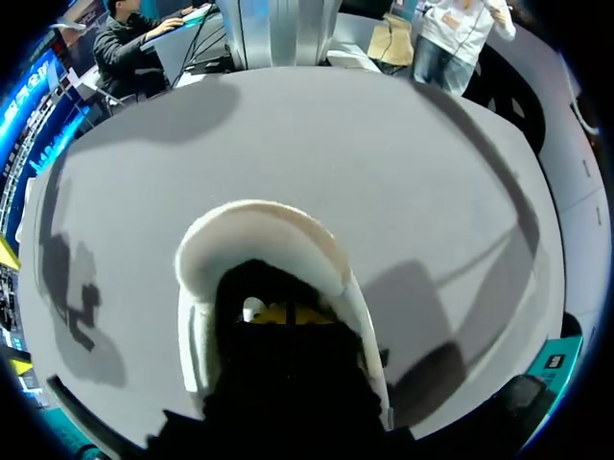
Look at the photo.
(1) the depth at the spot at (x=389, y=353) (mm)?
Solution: Roughly 138 millimeters from the viewpoint.
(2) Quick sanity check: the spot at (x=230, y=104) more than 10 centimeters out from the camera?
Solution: Yes
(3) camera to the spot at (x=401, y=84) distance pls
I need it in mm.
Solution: Close to 245 millimeters.
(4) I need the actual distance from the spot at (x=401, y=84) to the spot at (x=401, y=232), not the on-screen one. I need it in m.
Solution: Looks like 0.268 meters.
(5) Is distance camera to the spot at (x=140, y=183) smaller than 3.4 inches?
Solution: No
